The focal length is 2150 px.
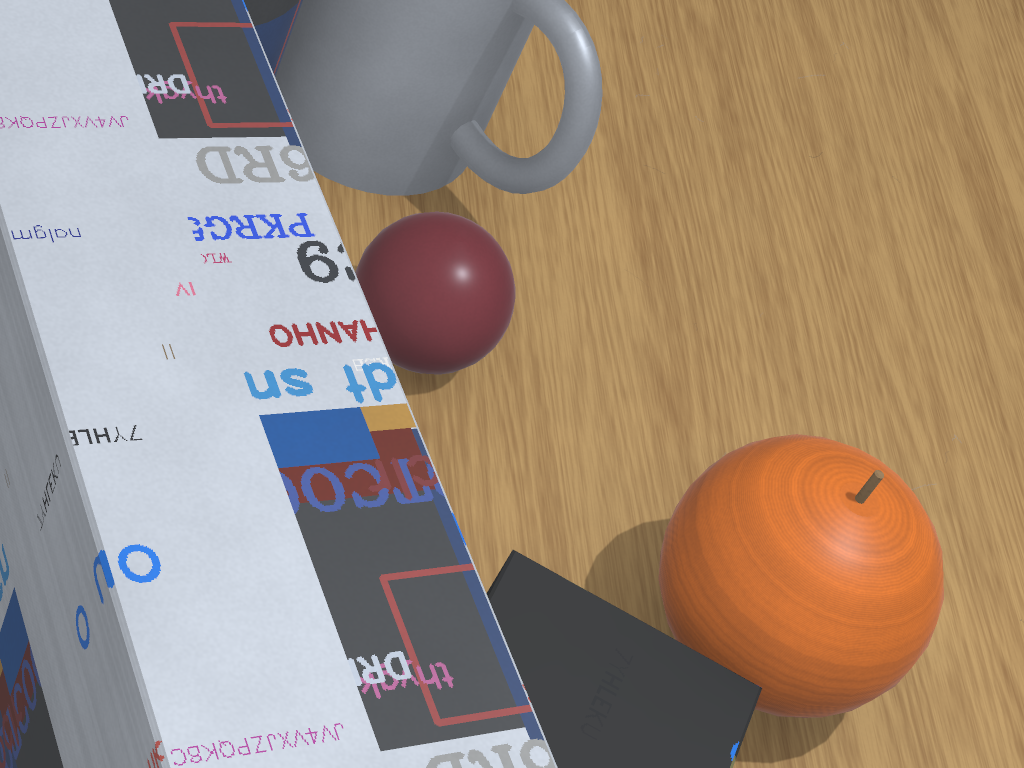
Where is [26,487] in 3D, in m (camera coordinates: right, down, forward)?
(-0.077, 0.016, 0.340)

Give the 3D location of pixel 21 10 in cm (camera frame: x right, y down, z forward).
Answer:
(-8.6, -6.5, 37.5)

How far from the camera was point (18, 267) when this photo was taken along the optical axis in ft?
1.11

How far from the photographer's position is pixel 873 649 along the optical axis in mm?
503

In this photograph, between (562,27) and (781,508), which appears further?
(562,27)

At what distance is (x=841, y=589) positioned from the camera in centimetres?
49.8

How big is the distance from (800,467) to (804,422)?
10.4 centimetres

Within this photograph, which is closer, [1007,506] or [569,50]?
[569,50]

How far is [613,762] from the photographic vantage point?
480 mm

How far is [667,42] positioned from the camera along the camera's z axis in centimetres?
70.8

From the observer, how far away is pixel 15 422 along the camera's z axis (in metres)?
0.34

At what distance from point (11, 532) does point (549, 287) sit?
285mm

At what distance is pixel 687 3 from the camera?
2.383 ft

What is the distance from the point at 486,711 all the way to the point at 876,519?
21.3cm

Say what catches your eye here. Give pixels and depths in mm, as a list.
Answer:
- ball (437, 291): 544 mm

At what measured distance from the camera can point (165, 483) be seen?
0.32 metres

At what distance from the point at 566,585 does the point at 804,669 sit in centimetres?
5.9
